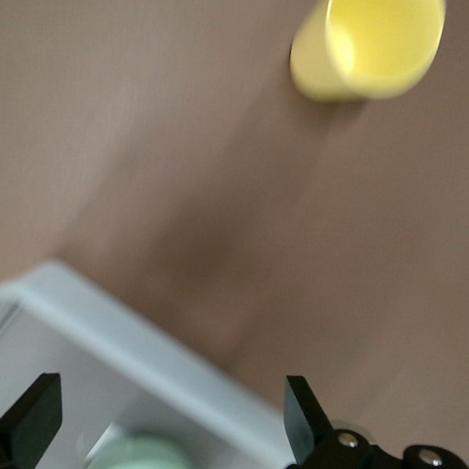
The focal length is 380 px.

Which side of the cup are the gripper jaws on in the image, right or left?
left

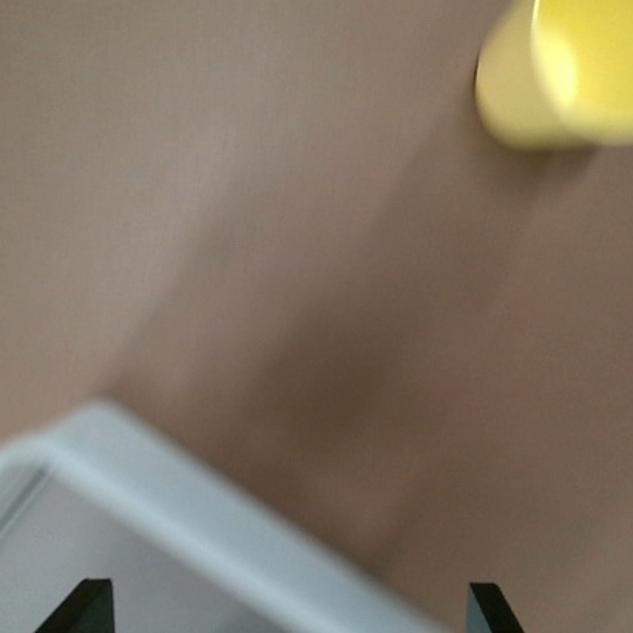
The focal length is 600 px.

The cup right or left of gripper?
right

